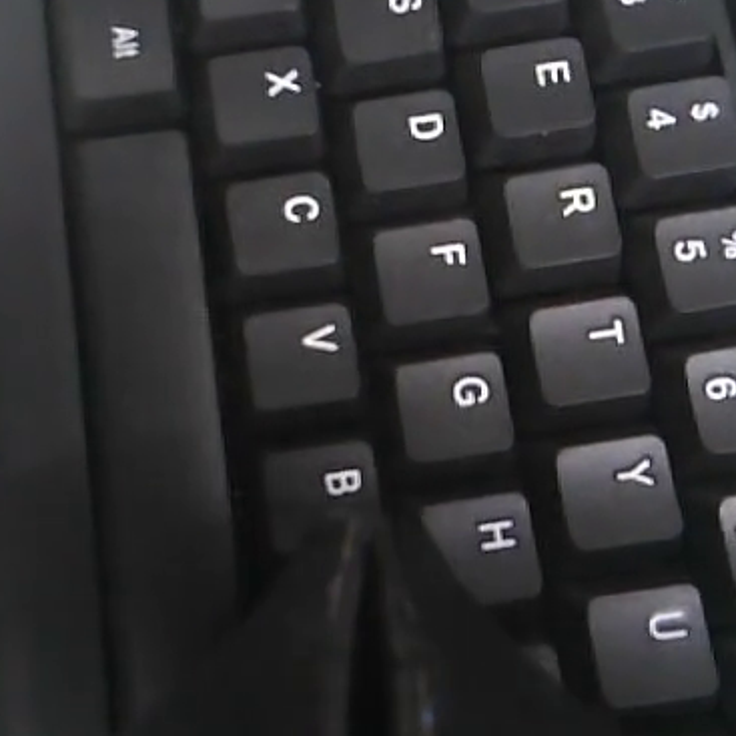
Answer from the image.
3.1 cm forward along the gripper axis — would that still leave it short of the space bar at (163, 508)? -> nope
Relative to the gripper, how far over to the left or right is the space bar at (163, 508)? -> left by 2.6 cm
